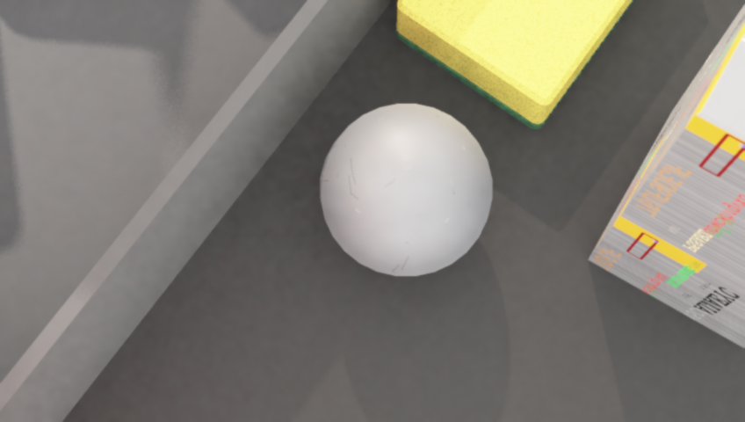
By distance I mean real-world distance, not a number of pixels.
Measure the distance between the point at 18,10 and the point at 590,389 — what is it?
0.288 meters

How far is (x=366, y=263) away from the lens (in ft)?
1.565

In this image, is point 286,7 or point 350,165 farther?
point 286,7

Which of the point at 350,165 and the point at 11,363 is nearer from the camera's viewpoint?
the point at 350,165

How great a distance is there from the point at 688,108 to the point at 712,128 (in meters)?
0.059

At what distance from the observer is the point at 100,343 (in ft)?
1.570

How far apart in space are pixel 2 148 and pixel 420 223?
18.7 cm

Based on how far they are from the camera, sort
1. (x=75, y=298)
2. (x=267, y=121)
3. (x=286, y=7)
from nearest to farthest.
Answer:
(x=75, y=298) < (x=267, y=121) < (x=286, y=7)

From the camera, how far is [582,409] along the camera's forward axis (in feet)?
1.634

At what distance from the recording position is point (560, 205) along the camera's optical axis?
0.519 metres

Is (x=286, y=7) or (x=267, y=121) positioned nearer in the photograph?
(x=267, y=121)

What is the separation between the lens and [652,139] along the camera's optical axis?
20.70 inches

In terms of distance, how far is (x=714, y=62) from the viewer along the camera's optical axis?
39.5 centimetres

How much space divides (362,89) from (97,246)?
5.04 inches

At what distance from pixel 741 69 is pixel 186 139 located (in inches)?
10.13

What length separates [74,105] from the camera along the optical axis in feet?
1.735

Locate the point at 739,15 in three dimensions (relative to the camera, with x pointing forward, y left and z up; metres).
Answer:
(0.414, -0.121, 0.064)

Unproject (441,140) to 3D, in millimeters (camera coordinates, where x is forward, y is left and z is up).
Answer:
(461, -25, 26)

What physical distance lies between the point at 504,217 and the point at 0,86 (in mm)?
219

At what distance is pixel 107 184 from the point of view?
52.0 cm

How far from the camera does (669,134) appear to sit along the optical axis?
1.375ft

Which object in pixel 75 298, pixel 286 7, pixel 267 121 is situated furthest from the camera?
pixel 286 7

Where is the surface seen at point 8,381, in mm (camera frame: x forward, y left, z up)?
(428, 124, -58)
